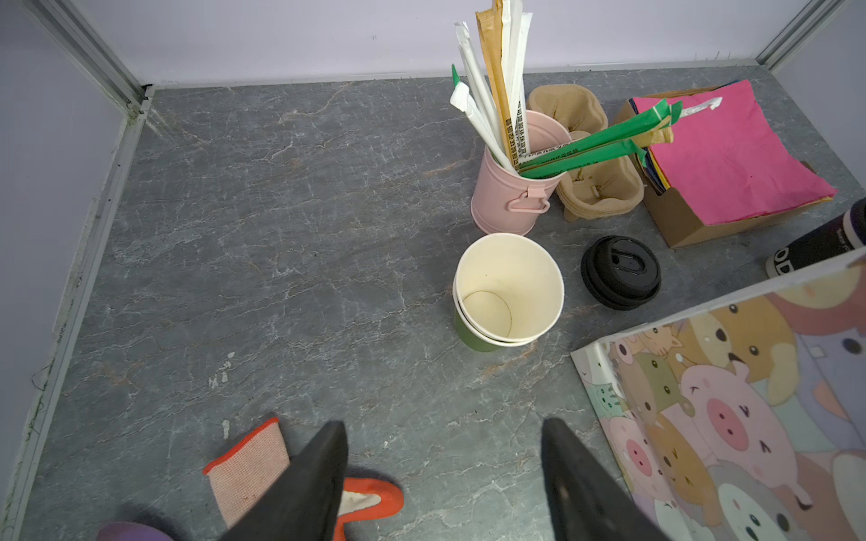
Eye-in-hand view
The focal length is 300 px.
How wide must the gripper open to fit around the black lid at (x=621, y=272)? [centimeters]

8.9

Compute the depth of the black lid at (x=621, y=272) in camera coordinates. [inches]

14.2

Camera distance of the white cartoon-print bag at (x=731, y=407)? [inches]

7.4

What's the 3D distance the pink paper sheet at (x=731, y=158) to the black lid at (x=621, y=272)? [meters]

0.252

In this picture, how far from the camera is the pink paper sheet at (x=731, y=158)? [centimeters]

42.4

